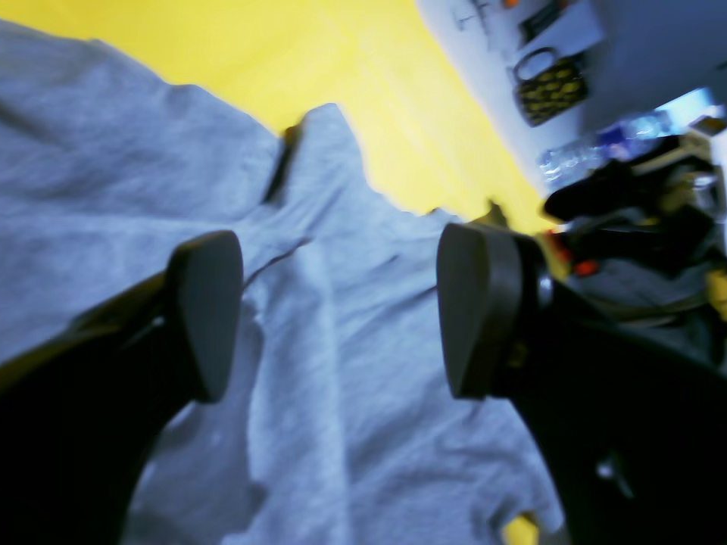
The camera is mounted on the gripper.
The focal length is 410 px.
**Question:** How far is the surface at 260,340 located from the surface at 306,163 in cm? Answer in JSON.
**Answer:** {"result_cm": 11}

**Question:** How far is the surface at 508,117 located from the surface at 563,113 in cm? Answer in JSON.
**Answer:** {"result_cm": 16}

**Question:** How far is the surface at 50,220 located from the surface at 450,187 in cm? Answer in JSON.
**Answer:** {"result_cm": 37}

**Question:** Depth of the surface at 450,187 from the viewer in cm? Answer in JSON.
**Answer:** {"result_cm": 45}

**Question:** From this vantage point, how far off is the surface at 306,163 in cm? Answer in JSON.
**Answer:** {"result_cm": 25}

**Question:** I'd like the distance from the camera to the surface at 50,220. Measure in cm. Answer in JSON.
**Answer:** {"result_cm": 16}

**Question:** Please tell me the depth of the surface at 563,113 as seen from the camera. Measure in cm. Answer in JSON.
**Answer:** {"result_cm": 82}

